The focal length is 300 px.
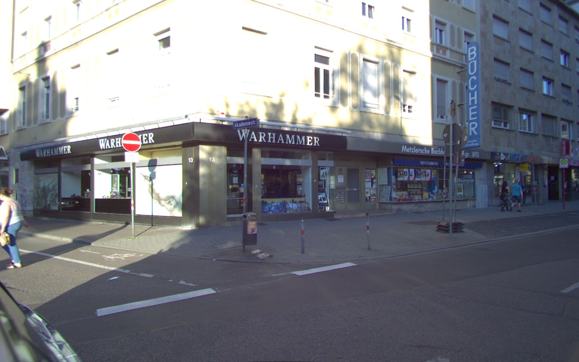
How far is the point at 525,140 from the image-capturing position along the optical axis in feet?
71.7

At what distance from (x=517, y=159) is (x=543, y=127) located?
238 inches

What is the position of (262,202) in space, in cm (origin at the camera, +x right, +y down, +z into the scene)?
(-90, 90, 1214)

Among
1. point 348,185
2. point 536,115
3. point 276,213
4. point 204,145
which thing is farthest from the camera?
point 536,115

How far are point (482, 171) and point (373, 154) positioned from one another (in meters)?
9.39

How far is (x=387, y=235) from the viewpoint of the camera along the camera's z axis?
379 inches

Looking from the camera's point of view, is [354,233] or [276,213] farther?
[276,213]

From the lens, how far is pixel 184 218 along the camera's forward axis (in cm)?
1088

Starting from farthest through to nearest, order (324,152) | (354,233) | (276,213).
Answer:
1. (324,152)
2. (276,213)
3. (354,233)

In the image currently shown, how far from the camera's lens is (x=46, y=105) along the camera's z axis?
1724 centimetres

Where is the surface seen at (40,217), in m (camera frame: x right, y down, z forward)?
(-13.67, 2.04, 16.80)

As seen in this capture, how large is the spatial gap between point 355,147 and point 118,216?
1080cm

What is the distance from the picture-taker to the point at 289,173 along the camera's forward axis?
662 inches

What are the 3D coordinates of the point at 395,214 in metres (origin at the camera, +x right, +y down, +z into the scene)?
(5.61, 1.68, 15.33)

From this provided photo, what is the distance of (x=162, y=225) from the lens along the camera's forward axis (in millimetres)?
11472

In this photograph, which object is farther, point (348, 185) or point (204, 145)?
point (348, 185)

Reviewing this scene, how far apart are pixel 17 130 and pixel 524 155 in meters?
33.1

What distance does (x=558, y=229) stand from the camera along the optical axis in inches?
447

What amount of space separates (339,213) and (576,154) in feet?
83.9

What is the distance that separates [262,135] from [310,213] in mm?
4009

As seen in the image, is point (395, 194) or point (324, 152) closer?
point (324, 152)

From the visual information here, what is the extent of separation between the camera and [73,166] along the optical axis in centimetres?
1621

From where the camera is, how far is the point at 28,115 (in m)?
17.9
